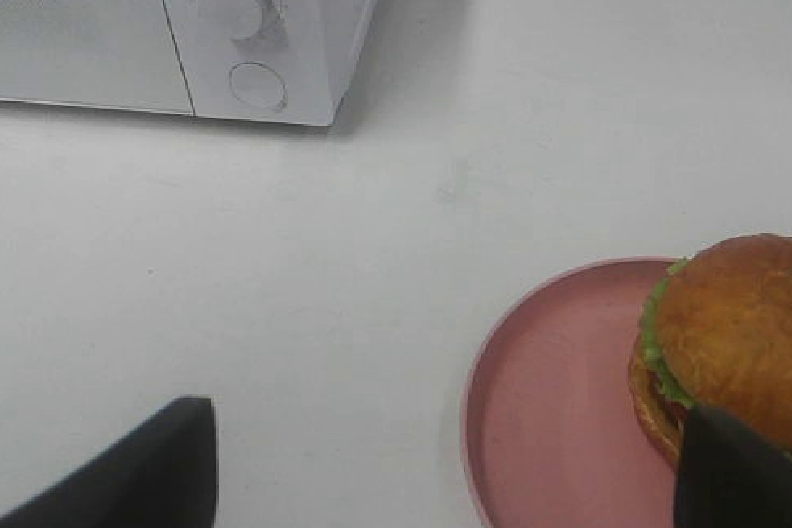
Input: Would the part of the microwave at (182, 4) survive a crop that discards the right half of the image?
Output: yes
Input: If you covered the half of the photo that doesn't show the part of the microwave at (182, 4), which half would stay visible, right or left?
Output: left
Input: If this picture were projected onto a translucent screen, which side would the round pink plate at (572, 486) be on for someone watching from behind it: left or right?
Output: left
